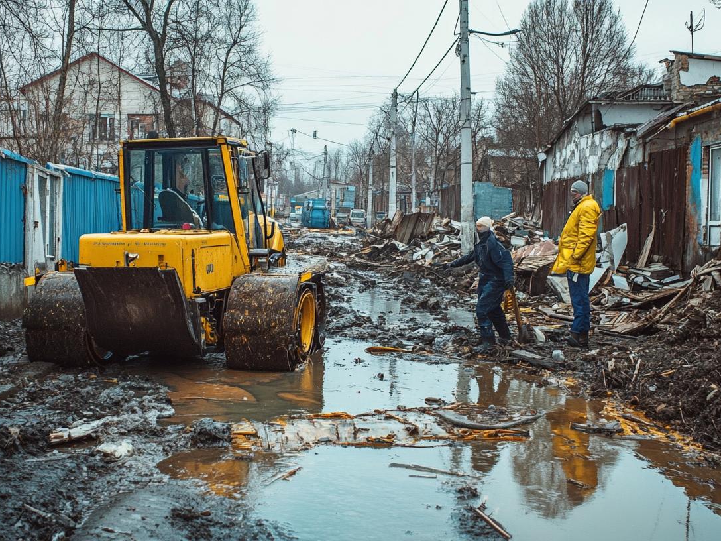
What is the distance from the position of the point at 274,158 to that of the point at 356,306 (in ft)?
118

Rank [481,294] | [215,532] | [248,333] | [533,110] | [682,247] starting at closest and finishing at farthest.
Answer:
[215,532] → [248,333] → [481,294] → [682,247] → [533,110]

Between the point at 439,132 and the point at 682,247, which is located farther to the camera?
the point at 439,132

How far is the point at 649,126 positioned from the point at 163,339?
40.7 ft

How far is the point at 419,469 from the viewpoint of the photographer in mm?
4955

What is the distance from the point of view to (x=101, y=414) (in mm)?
5958

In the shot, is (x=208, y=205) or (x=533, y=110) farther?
(x=533, y=110)

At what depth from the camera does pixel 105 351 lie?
7.87 metres

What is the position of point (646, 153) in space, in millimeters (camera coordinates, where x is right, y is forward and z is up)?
(6272, 16188, 2569)

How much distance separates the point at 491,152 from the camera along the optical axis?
50134 millimetres

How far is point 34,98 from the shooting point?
53.3ft

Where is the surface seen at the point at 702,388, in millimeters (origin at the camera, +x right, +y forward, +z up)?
(2973, 6439, -1025)

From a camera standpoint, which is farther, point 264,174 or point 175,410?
point 264,174

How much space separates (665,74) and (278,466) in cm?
2079

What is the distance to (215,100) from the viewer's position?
29.9 m

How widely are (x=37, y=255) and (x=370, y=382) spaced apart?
20.8ft

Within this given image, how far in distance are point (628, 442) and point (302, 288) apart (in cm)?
392

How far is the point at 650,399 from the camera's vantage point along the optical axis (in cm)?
676

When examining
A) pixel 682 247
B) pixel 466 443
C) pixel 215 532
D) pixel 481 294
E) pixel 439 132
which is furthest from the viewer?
pixel 439 132

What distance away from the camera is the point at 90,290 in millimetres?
7092

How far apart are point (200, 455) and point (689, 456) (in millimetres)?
3541

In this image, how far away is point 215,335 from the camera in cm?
783

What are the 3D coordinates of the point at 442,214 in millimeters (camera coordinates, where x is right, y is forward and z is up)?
(5037, 45053, 3458)
